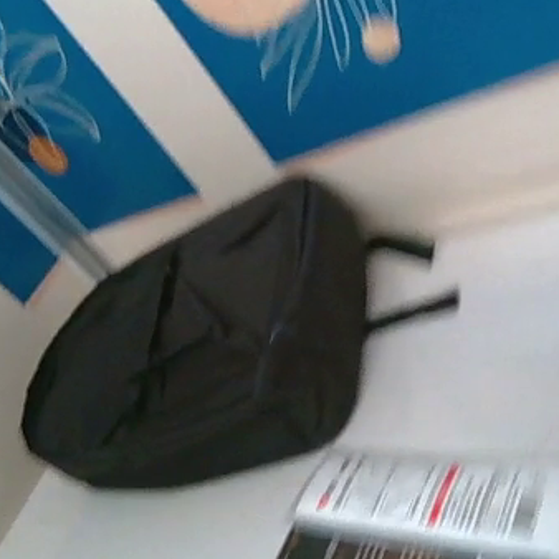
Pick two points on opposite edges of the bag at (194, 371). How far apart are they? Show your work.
Real size ~ 46.7 cm
Endpoints: (39, 456), (425, 245)
Size in the image = sqrt((425 - 39)**2 + (456 - 245)**2) = 440 px
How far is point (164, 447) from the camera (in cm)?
59.3
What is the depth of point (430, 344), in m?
0.600
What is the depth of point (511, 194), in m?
0.667
